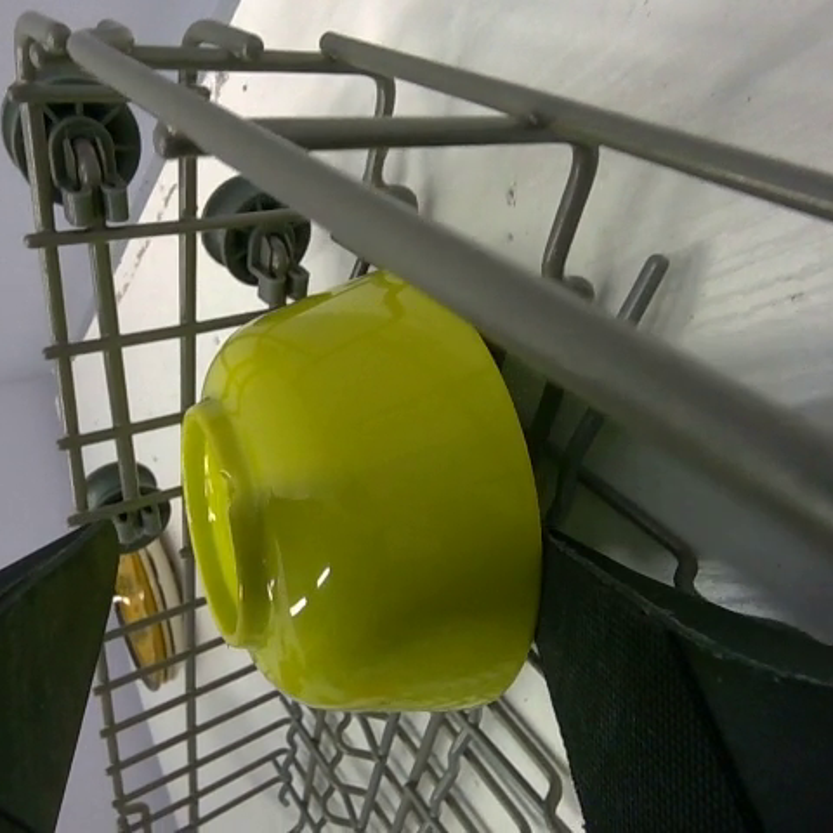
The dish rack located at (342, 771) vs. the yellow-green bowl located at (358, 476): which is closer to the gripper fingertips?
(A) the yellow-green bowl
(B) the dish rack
(A) the yellow-green bowl
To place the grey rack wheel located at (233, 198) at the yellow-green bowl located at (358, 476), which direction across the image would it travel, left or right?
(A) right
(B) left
(A) right
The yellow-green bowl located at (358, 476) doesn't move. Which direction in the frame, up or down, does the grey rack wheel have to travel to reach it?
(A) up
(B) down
(B) down
